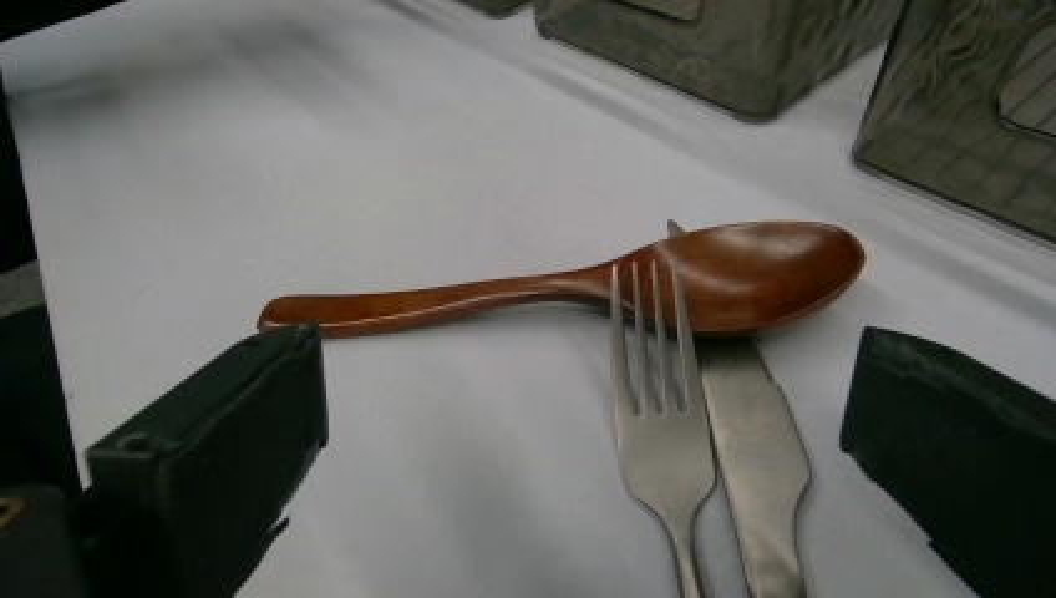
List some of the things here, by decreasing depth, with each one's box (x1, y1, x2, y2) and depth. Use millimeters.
1. transparent gray plastic container: [533, 0, 902, 122]; 204 mm
2. transparent gray plastic container: [854, 0, 1056, 242]; 160 mm
3. brown wooden spoon: [257, 222, 864, 339]; 147 mm
4. silver metal fork: [610, 262, 715, 598]; 138 mm
5. silver metal knife: [697, 339, 812, 598]; 130 mm

